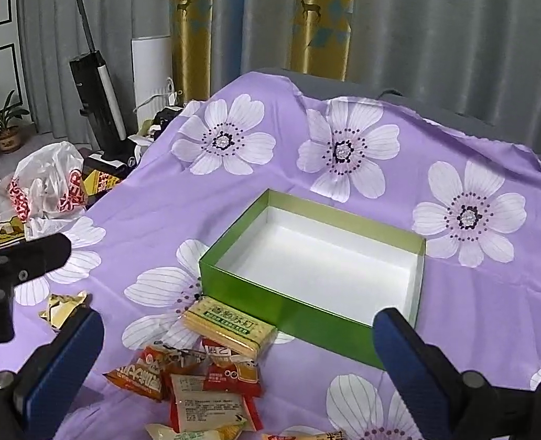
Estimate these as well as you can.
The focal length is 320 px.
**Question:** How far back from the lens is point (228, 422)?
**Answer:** Approx. 26.6 centimeters

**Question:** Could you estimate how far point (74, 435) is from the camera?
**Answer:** Approx. 23.3 centimeters

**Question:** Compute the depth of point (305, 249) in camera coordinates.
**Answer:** Approx. 52.3 centimeters

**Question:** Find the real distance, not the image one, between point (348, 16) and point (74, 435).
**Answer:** Approx. 123.3 centimeters

